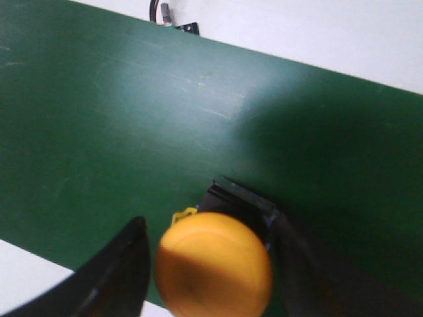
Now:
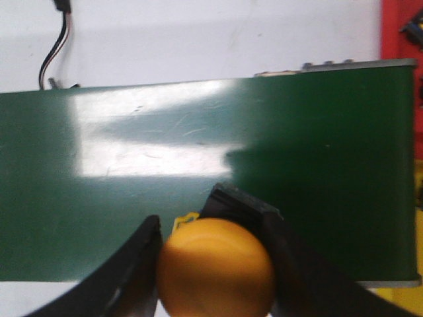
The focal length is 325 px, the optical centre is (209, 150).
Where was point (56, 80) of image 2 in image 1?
[170, 9]
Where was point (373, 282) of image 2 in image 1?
out of view
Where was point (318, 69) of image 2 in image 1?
out of view
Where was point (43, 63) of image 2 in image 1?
out of view
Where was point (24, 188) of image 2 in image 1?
[106, 154]
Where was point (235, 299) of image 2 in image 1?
moved
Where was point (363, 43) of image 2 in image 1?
out of view
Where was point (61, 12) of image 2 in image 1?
out of view
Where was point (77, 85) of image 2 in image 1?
[197, 25]
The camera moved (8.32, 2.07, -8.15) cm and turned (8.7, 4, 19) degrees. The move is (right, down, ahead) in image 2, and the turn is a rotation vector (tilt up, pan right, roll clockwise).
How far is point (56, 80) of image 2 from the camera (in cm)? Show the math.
Same point in image 1: (170, 9)
Lens distortion: small
Corrected for the turn = (170, 9) rotated by (-8.7, -4, -19) degrees = (115, 85)
Disparity in x = 115 - 56 = 59 px
Pixels from centre = 115 - 209 = -94 px
Depth = (focal length * move right - pixels from centre * move ahead) / disparity = (325 * 8.32 - (-94) * (-8.15)) / 59 = (2704 - 766.1) / 59 = 1937.9 / 59 = 32.8 cm
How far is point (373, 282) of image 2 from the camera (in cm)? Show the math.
Same point in image 1: out of view, so can't triangulate
Depth: about 22.5 cm
